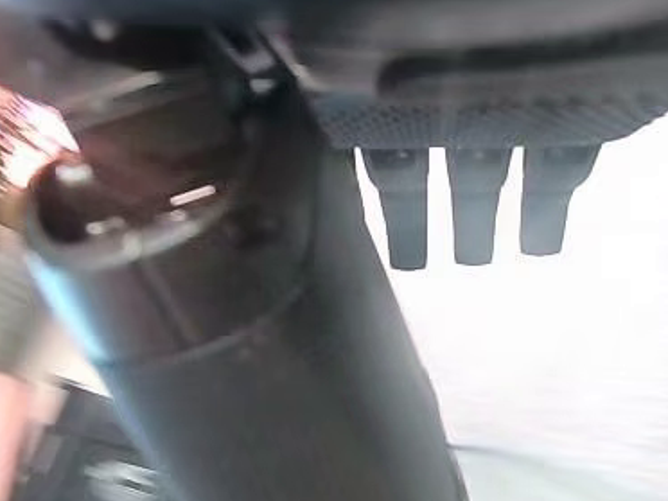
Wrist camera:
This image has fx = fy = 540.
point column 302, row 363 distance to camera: 6.1 centimetres.
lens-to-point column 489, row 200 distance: 12.0 centimetres.
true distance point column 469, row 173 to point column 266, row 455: 6.8 centimetres.
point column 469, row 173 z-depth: 10.7 centimetres.
